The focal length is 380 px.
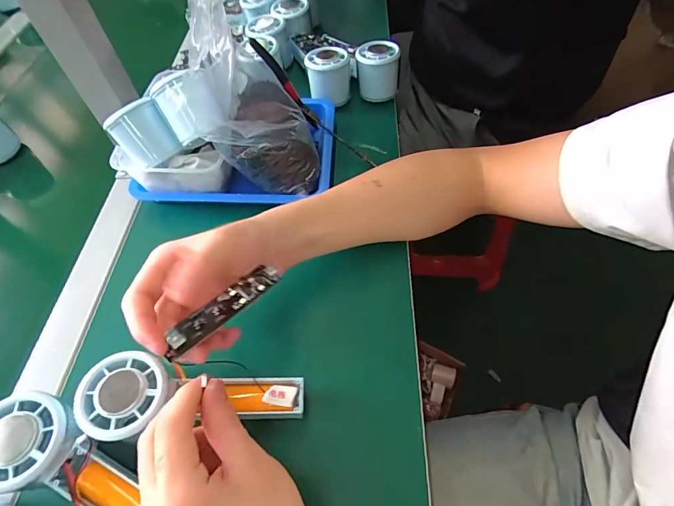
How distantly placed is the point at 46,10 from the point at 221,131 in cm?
17.5

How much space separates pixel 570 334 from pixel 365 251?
0.884 metres

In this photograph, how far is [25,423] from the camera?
0.252 metres

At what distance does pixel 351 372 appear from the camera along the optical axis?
33.0 centimetres

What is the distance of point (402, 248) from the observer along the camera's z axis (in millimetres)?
381

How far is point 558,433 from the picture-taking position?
0.439 m

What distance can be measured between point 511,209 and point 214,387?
30.6 cm

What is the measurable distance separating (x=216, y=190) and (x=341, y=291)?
0.571 feet

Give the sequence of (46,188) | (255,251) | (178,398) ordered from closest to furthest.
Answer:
(178,398) < (255,251) < (46,188)

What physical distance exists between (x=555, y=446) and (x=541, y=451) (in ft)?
0.057

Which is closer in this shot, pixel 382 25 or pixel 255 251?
pixel 255 251

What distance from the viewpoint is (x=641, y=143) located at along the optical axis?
0.884 feet

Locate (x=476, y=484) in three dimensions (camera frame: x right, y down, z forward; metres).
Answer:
(0.149, 0.246, 0.410)

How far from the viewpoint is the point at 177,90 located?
0.292 m

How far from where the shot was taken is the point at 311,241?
32.7 cm

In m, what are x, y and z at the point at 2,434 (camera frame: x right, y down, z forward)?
(-0.214, 0.116, 0.246)

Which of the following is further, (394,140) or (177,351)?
(394,140)

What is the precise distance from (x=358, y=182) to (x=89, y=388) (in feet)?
0.870

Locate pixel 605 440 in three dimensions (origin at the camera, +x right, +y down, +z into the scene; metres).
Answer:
(0.286, 0.199, 0.408)

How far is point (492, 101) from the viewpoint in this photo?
624mm

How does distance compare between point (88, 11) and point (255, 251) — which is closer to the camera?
point (255, 251)

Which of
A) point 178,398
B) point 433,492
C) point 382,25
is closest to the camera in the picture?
point 178,398

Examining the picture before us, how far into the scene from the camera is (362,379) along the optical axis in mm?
327
